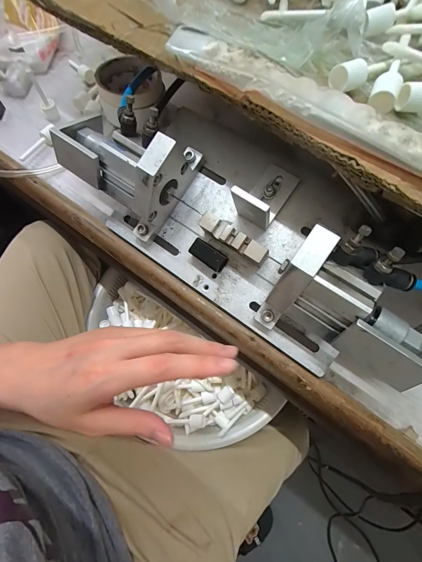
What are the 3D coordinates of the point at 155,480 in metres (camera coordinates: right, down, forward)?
(-0.074, 0.265, 0.374)

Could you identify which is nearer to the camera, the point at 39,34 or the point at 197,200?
the point at 197,200

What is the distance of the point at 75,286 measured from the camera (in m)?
0.400

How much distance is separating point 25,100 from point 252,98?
0.382 metres

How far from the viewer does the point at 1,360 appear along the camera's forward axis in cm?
21.0

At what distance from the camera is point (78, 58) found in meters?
0.445

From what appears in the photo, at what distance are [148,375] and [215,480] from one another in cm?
29.3

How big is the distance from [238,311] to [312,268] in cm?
9.8

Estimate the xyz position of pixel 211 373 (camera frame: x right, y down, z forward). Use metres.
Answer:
(0.000, 0.059, 0.181)

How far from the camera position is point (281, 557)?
0.787 m

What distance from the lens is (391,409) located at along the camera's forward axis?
0.886ft

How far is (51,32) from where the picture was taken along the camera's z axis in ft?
1.361

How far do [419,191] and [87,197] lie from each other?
339 millimetres

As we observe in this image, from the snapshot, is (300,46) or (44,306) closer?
(300,46)

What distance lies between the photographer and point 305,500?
84.9 cm

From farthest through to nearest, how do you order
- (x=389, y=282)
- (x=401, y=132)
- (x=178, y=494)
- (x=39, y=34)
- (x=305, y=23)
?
(x=39, y=34), (x=178, y=494), (x=305, y=23), (x=389, y=282), (x=401, y=132)

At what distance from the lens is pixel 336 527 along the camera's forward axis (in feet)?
2.799

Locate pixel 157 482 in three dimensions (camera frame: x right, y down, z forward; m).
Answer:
(-0.071, 0.266, 0.373)

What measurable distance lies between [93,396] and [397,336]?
222mm

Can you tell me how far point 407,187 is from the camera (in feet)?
0.620

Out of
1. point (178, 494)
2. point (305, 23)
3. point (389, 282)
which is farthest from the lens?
point (178, 494)

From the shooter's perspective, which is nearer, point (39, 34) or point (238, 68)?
point (238, 68)

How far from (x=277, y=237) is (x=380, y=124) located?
12.2 centimetres
